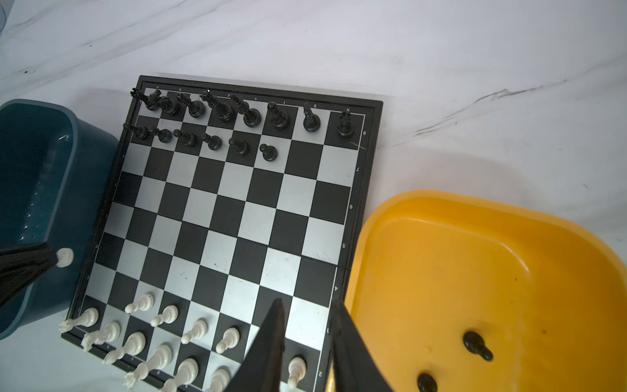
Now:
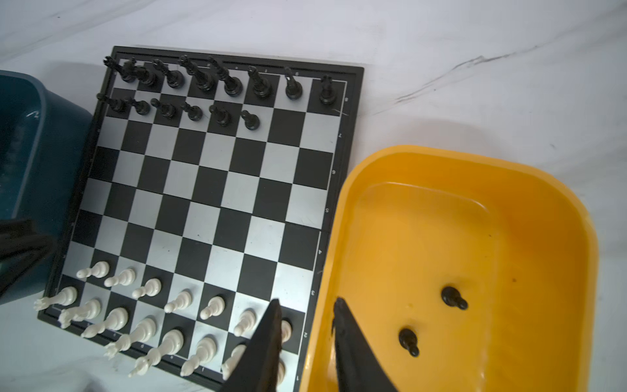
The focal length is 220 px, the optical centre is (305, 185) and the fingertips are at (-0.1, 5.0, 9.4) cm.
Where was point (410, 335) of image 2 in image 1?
[430, 382]
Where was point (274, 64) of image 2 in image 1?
[292, 96]
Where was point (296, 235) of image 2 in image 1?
[311, 270]
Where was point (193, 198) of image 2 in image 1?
[210, 227]
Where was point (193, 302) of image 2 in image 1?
[208, 331]
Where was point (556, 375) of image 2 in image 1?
out of view
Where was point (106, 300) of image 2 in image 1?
[125, 323]
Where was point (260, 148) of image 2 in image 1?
[278, 179]
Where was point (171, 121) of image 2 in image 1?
[191, 149]
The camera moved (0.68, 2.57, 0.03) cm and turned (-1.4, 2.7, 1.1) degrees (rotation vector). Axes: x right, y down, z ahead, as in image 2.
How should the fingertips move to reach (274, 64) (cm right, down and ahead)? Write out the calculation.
In image 1: (292, 96)
Lens distortion: small, but non-square pixels can throw off triangulation
Depth by eye ≈ 23.9 cm
Right of the camera ≈ -3.4 cm
Down from the camera ≈ -12.3 cm
From the fingertips = (right, down, depth) - fingertips = (-3.4, -12.3, 23.9) - (-0.1, 5.0, 9.4) = (-3.3, -17.3, 14.5) cm
Is that point where the fingertips would close? no
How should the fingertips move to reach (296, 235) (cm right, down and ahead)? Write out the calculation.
In image 1: (311, 270)
Lens distortion: small, but non-square pixels can throw off triangulation
Depth by eye ≈ 21.4 cm
Right of the camera ≈ -0.9 cm
Down from the camera ≈ 4.6 cm
From the fingertips = (right, down, depth) - fingertips = (-0.9, 4.6, 21.4) - (-0.1, 5.0, 9.4) = (-0.8, -0.4, 12.0) cm
Is that point where the fingertips would close? no
